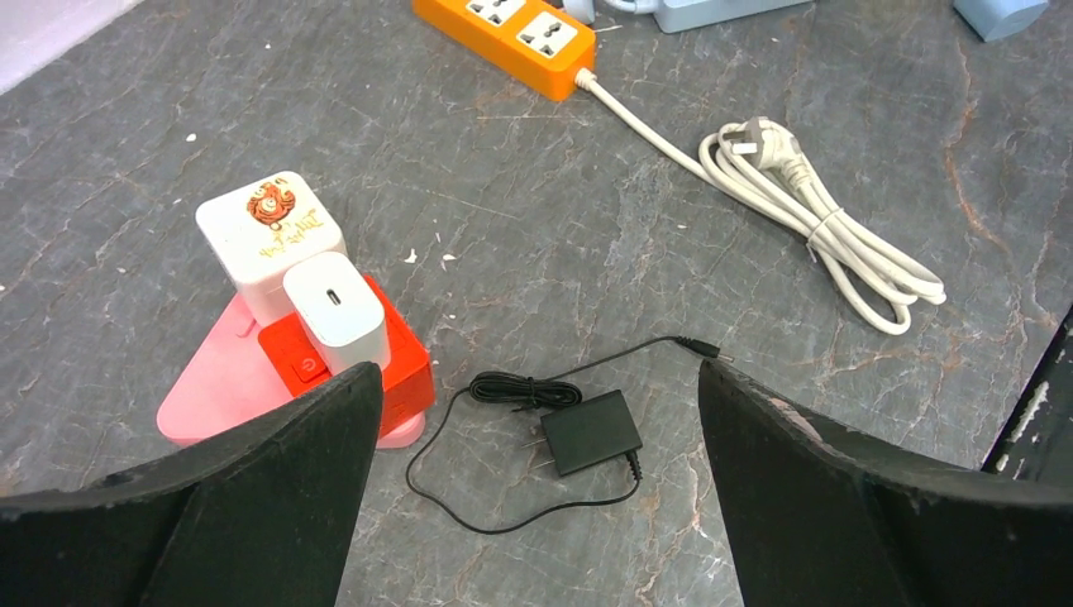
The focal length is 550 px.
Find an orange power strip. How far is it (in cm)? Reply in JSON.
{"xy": [519, 32], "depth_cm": 39.8}
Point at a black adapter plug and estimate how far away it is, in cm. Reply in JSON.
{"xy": [590, 430], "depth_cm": 29.9}
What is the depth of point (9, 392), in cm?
33.9
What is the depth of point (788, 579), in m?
0.094
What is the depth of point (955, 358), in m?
0.335
